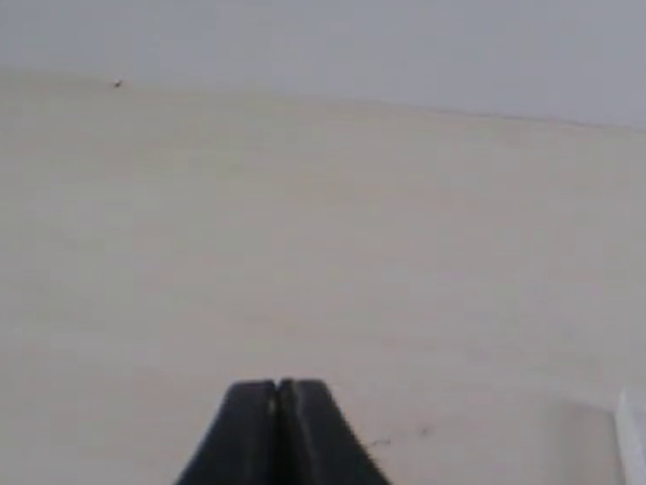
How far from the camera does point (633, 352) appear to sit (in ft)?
1.487

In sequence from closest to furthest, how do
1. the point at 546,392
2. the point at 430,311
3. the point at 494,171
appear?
the point at 546,392, the point at 430,311, the point at 494,171

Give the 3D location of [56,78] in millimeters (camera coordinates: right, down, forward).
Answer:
(-227, -140, 709)

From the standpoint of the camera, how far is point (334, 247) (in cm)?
51.7

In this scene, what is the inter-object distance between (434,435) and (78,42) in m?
0.464

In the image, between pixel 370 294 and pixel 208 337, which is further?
pixel 370 294

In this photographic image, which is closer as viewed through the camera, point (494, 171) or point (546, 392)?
point (546, 392)

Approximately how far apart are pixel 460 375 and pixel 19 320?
229mm

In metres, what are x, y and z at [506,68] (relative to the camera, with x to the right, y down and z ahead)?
(0.140, -0.134, 0.660)

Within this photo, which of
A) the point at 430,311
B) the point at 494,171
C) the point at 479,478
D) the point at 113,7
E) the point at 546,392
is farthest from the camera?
the point at 113,7

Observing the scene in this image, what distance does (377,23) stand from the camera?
0.649 metres

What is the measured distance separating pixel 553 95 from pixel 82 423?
45.0cm

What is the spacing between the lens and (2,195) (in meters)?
0.544

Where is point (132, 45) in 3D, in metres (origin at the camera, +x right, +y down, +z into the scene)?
(-0.157, -0.162, 0.685)

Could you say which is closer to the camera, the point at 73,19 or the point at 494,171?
the point at 494,171

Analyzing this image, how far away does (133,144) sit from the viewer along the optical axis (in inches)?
24.27

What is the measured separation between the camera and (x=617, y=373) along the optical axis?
43.8 cm

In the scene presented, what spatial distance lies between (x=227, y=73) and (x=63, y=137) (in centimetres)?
14.7

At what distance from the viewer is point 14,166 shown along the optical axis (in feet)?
1.894

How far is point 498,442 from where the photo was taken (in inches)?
15.49

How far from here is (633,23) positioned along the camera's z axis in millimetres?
627

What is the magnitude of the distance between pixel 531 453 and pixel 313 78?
38.3 cm

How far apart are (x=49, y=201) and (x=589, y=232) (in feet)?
1.136
